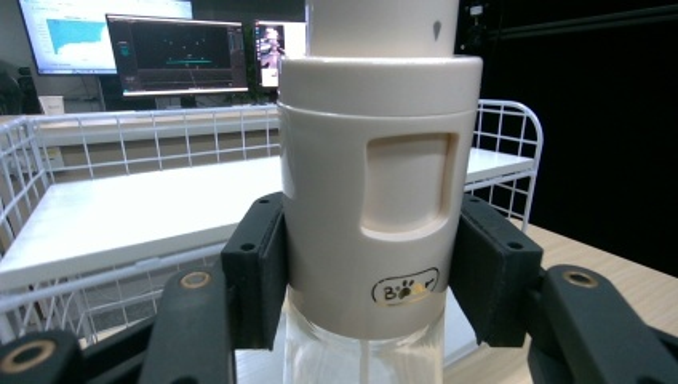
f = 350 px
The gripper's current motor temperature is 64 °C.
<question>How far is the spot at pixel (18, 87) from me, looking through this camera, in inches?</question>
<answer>80</answer>
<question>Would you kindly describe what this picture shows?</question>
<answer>A robot gripper is holding a cream-coloured container with a clear lower part in front of a white wire-sided rack, with several lit screens in the background.</answer>
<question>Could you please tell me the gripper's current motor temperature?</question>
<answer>The gripper's current motor temperature is 64 °C.</answer>
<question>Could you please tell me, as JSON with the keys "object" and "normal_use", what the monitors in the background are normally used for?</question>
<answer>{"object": "monitors", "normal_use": "displaying visual output from a computer"}</answer>
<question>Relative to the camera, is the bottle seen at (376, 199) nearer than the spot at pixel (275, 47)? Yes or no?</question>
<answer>Yes</answer>
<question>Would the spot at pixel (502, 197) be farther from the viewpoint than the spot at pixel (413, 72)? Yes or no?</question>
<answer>Yes</answer>
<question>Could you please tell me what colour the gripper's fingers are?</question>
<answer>The gripper's fingers are black.</answer>
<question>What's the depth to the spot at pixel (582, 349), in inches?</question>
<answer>2</answer>
